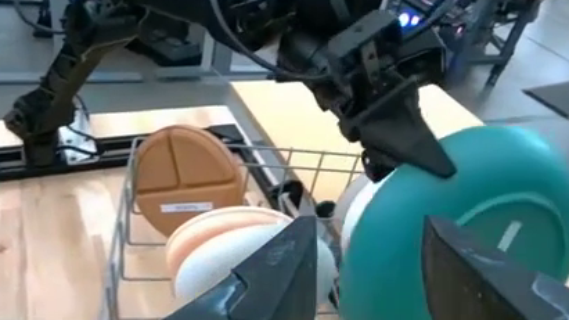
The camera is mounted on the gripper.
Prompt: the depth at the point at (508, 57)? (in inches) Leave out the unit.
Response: 125.2

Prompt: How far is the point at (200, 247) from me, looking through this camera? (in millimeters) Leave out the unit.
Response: 504

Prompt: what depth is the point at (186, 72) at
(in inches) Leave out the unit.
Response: 102.6

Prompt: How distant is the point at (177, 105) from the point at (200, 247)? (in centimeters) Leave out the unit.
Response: 197.4

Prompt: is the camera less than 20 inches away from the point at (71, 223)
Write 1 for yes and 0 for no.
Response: 0

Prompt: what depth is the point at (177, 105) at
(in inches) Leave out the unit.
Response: 94.0

